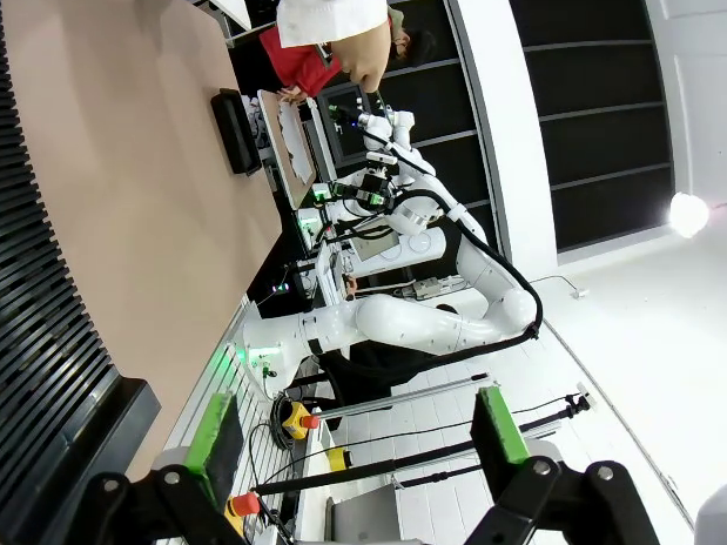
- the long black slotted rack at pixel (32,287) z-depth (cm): 22.8
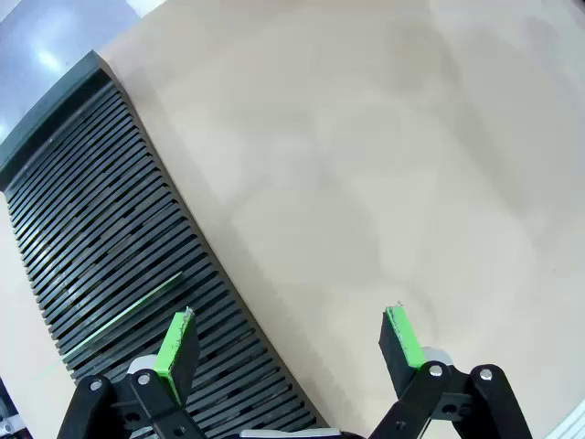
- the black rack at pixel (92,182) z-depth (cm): 24.9
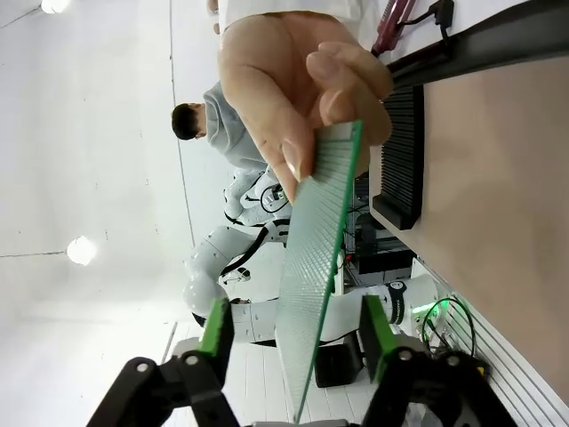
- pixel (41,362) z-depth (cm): 302.3
